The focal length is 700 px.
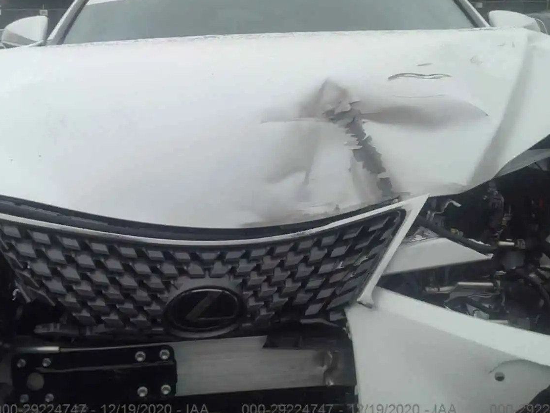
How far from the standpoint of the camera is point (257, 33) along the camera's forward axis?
109 inches

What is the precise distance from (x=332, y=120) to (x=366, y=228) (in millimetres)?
325

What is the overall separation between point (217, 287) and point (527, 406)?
777mm

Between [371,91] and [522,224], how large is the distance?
74 cm

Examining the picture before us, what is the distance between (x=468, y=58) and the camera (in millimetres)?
2122

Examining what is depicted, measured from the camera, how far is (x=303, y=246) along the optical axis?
61.5 inches

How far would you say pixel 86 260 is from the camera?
150cm

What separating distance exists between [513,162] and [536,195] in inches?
14.8

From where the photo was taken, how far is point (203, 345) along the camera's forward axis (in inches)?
63.8

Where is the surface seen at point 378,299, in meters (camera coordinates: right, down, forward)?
(0.24, 0.22, 1.63)

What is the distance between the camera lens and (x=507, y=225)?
2252 millimetres

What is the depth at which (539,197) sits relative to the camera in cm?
220

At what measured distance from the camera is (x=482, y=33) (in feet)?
7.89

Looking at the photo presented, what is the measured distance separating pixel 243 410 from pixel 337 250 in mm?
486

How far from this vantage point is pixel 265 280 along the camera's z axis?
61.2 inches

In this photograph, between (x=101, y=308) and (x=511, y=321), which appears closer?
(x=101, y=308)

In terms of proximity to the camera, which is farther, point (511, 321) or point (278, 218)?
point (511, 321)

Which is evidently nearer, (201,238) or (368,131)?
(201,238)

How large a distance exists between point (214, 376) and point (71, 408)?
0.37 meters

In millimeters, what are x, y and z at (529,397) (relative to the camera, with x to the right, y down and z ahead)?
(572, 430, 1595)

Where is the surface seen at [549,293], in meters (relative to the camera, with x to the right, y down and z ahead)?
(0.85, 0.27, 2.20)
